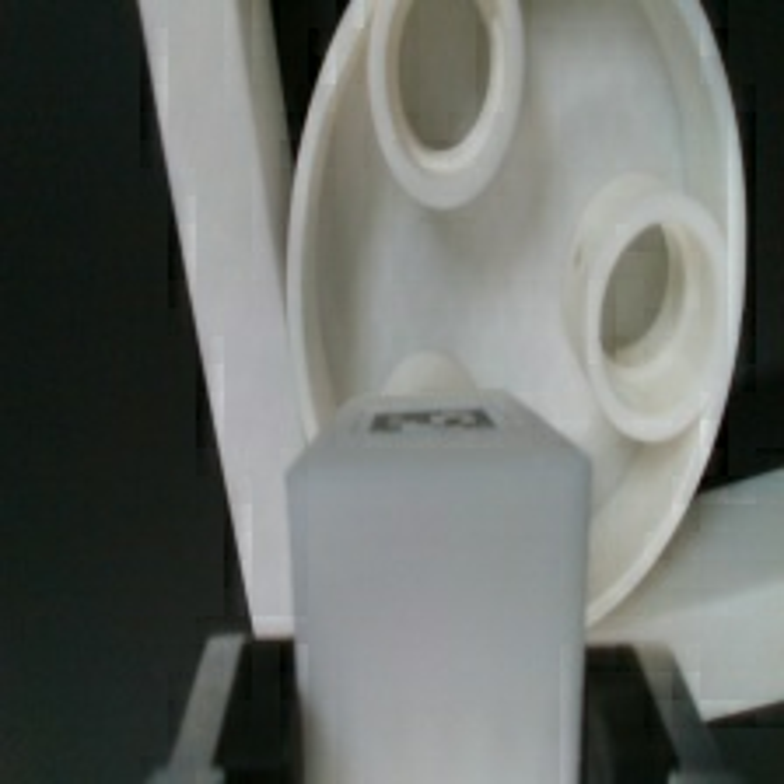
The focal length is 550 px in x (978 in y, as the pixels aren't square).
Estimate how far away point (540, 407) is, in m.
0.151
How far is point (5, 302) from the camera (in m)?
0.159
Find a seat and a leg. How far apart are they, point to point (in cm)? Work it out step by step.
Seat: pixel (428, 288), depth ≈ 14.7 cm
Leg: pixel (439, 614), depth ≈ 7.3 cm
Gap in the image plane ≈ 3.2 cm
Depth gap = 14.7 - 7.3 = 7.4 cm
Distance = sqrt(gap in the image plane^2 + depth gap^2) = sqrt(3.2^2 + 7.4^2) = 8.1 cm
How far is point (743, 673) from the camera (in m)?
0.140
